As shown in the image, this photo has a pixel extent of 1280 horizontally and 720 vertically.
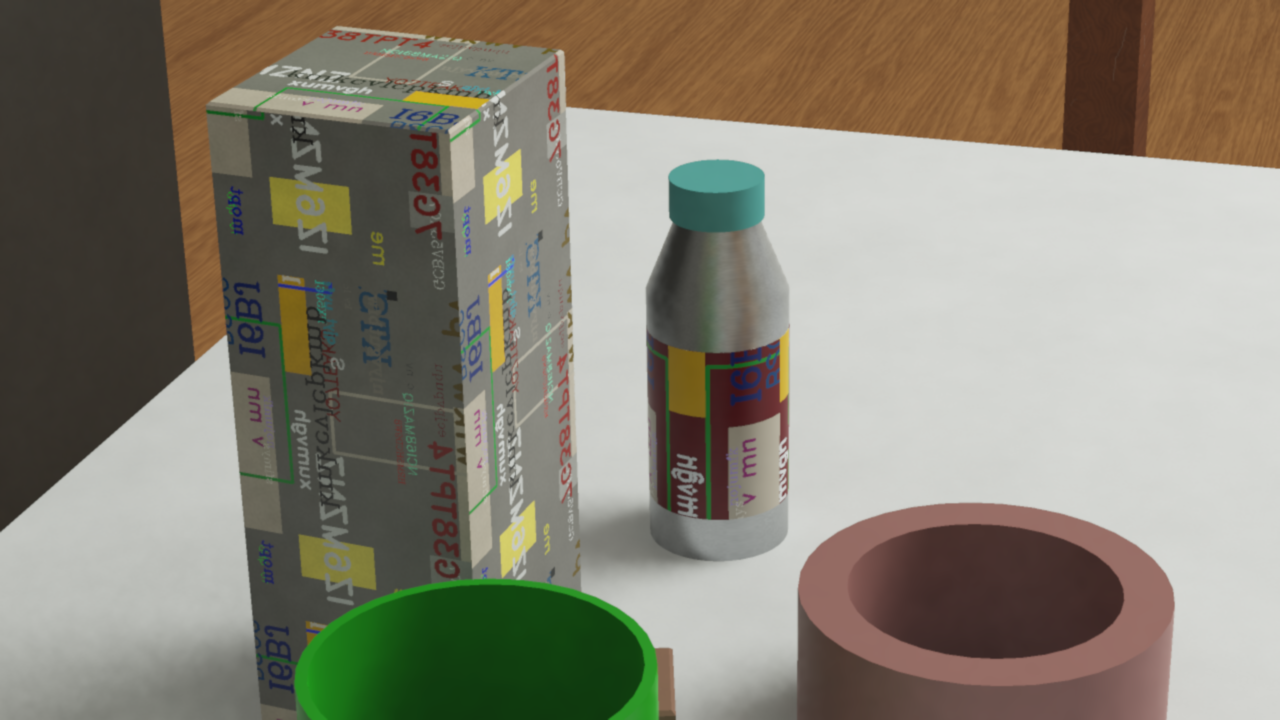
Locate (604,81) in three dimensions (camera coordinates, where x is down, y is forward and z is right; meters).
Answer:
(-0.445, 4.186, -0.057)

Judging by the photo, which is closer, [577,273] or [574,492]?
[574,492]

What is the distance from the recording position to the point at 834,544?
29.50 inches

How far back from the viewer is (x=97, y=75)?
1.264m

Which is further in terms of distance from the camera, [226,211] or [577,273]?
[577,273]

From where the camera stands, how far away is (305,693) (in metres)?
0.613

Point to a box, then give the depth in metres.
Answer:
(396, 326), 0.679 metres

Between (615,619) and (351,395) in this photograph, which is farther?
(351,395)

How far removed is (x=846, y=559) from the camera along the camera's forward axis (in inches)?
29.17

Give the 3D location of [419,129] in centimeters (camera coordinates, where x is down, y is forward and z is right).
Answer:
(-5.7, 65.3, -5.5)

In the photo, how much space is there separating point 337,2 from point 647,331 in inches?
152.73

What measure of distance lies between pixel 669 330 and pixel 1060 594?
0.485 ft

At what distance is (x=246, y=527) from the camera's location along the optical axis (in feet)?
2.378

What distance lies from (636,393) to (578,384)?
2.3 cm

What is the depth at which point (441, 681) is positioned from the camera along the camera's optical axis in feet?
2.195

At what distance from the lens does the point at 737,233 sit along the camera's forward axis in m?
0.806

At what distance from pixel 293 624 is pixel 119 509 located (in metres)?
0.171

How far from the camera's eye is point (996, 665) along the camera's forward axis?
0.687 meters
